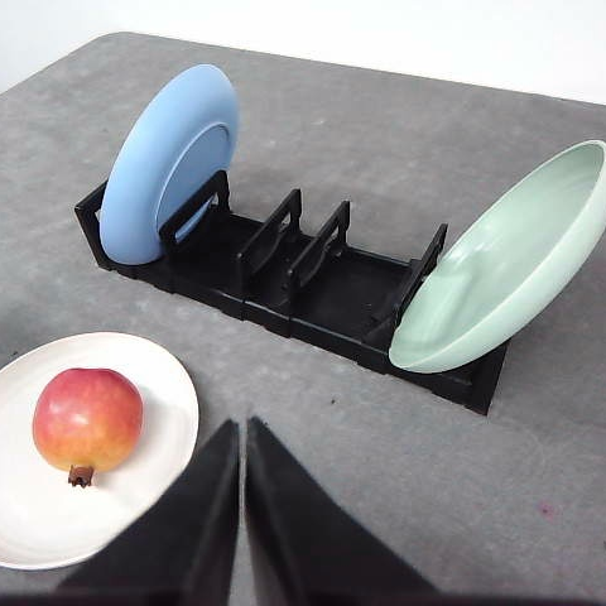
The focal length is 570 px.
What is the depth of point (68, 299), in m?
0.58
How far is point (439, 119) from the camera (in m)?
0.71
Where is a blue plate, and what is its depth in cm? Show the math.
Position in the image: (181, 139)
Edge pixels: (103, 247), (229, 81)
Size in the image = √((229 - 103)² + (247 - 81)²) = 208 px
Real size ≈ 18.5 cm
Depth = focal length × real size / size in the image = 570 × 18.5 / 208 = 50.7 cm
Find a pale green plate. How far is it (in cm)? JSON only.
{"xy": [514, 259], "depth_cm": 44.3}
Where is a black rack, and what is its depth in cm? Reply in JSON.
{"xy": [326, 293], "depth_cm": 52.9}
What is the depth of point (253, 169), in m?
0.69
